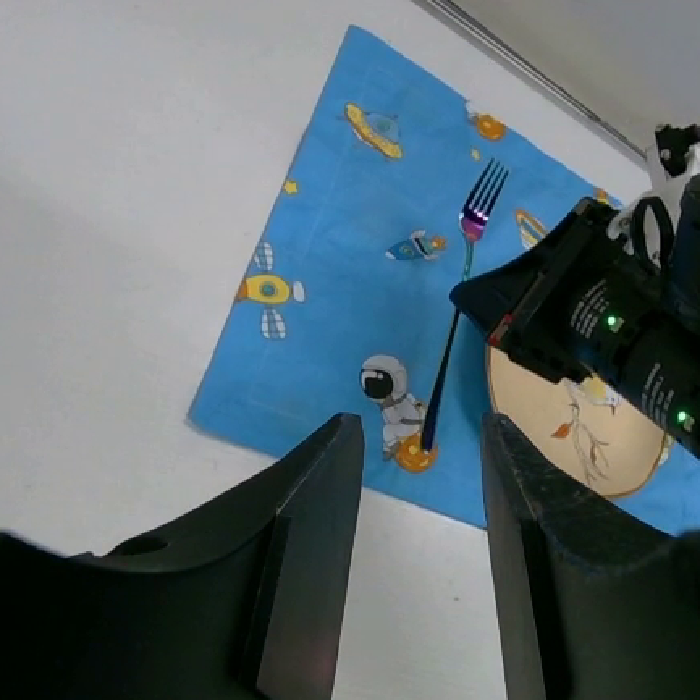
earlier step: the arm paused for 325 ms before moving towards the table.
Prompt: how far left or right do the fingers have to go to be in line with the fork at <472, 228>
Use mm. Format: JSON Use signs: + is right.
Response: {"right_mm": 32}

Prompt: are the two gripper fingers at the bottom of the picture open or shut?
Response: they're open, with a clear gap between them.

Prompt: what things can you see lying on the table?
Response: there's a blue space-themed cloth, a shiny dark fork and a plate with a bird and branch design.

Prompt: How much more forward travel do the fingers need to be level with the placemat at <325, 265>? Use mm. Format: JSON
Response: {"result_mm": 242}

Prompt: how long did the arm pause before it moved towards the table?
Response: 325 ms

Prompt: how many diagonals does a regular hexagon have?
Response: a regular hexagon has nine diagonals.

Prompt: I want to know how far the fork at <472, 228> is from the camera. Use mm. Format: JSON
Response: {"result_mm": 520}

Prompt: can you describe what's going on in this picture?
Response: a blue cloth printed with an astronaut, rockets and a ufo is spread on a white surface, with a fork and a decorated plate on it. a second black robot arm reaches in from the right, with its gripper at the fork's handle. the camera's own black gripper fingers show at the bottom.

